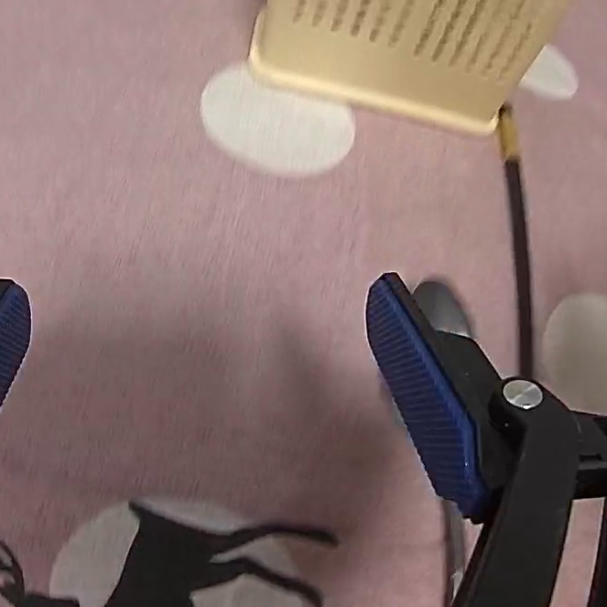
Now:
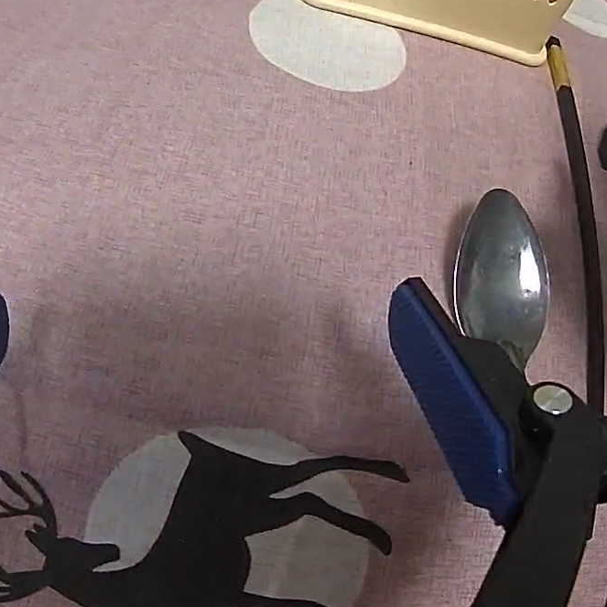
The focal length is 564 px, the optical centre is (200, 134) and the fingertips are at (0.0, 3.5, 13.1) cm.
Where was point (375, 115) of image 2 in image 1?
[320, 198]
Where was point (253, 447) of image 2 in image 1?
[195, 516]
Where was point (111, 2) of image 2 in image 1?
[70, 79]
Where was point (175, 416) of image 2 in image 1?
[126, 487]
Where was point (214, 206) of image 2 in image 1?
[162, 294]
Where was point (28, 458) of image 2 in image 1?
out of view
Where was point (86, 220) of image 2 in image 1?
[43, 307]
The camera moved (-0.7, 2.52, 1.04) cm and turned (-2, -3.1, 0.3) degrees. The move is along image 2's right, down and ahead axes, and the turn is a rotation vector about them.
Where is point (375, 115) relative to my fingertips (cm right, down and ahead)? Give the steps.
Match in image 1: (320, 198)
Lens distortion: small
With the camera's turn undone = (320, 198) rotated by (2, 3.1, -0.3) degrees = (352, 178)
Parallax in y = 178 - 115 = 63 px
Pixels from centre = 178 - 134 = 44 px
Depth = (focal length × move down - pixels from centre × move ahead) / parallax = (564 × 2.52 - 44 × 1.04) / 63 = (1421.28 - 45.76) / 63 = 1375.52 / 63 = 21.8 cm
Right of the camera ≈ 7.0 cm
Down from the camera ≈ -0.7 cm
Offset = (right, down, depth) - fingertips = (7.0, -0.7, 21.8) - (0.0, 3.5, 13.1) = (7.0, -4.2, 8.7) cm
If I closed now, would that point be between the fingertips? no
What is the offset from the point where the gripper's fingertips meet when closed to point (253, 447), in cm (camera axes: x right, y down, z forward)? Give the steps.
Match in image 1: (195, 516)
Lens distortion: too large to triangulate
Estimated depth ≈ 13.1 cm
Right of the camera ≈ 1.4 cm
Down from the camera ≈ 8.2 cm
Offset = (right, down, depth) - fingertips = (1.4, 8.2, 13.1) - (0.0, 3.5, 13.1) = (1.4, 4.7, 0.0) cm
If I closed now, would that point be between the fingertips? no
